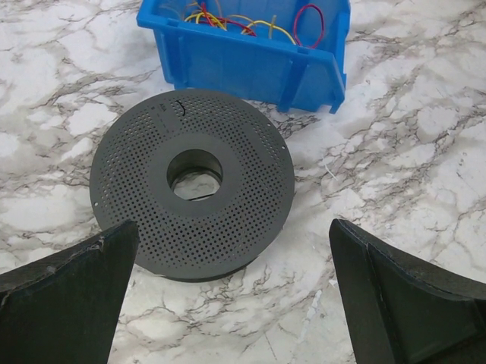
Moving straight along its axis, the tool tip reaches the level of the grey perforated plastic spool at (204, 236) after 7.8 cm.
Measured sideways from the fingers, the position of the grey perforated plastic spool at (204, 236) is 3.5 cm left.
